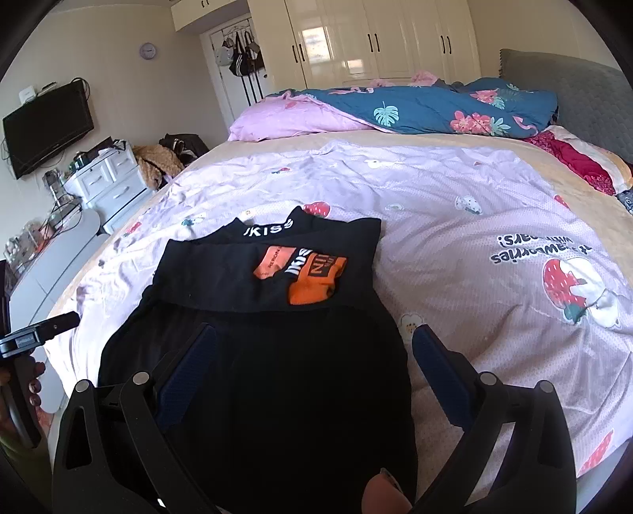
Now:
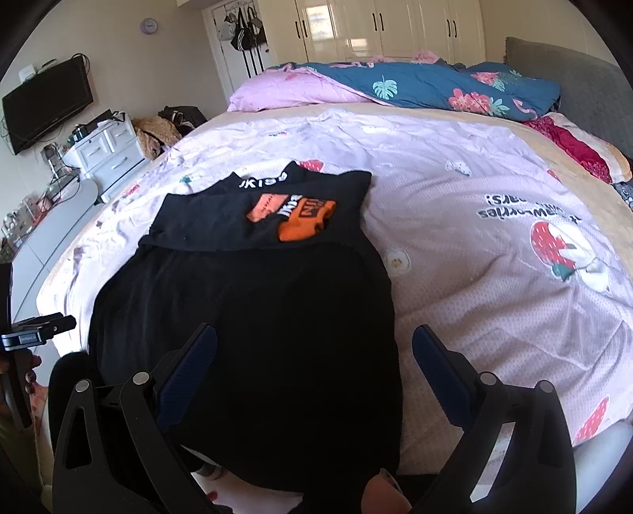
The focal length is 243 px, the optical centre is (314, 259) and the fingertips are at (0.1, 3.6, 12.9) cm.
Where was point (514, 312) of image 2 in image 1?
[527, 372]
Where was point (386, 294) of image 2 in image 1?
[402, 365]
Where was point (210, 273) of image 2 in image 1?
[220, 336]
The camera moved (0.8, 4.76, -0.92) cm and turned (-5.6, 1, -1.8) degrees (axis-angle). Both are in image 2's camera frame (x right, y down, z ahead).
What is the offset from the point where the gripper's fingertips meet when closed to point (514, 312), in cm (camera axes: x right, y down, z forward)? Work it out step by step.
Match in image 1: (527, 372)
Lens distortion: too large to triangulate
Depth by eye ≈ 16.3 cm
Right of the camera ≈ 18.3 cm
Down from the camera ≈ 4.9 cm
From the fingertips = (right, down, depth) - fingertips = (18.3, 4.9, 16.3) - (0.1, 3.6, 12.9) = (18.2, 1.3, 3.4) cm
If I closed now, would that point be between the fingertips? no
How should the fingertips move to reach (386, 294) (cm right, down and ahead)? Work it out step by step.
Match in image 1: (402, 365)
Lens distortion: too large to triangulate
Depth by eye ≈ 20.1 cm
Right of the camera ≈ 6.1 cm
Down from the camera ≈ 3.0 cm
From the fingertips = (right, down, depth) - fingertips = (6.1, 3.0, 20.1) - (0.1, 3.6, 12.9) = (6.0, -0.6, 7.2) cm
If I closed now, would that point be between the fingertips? no
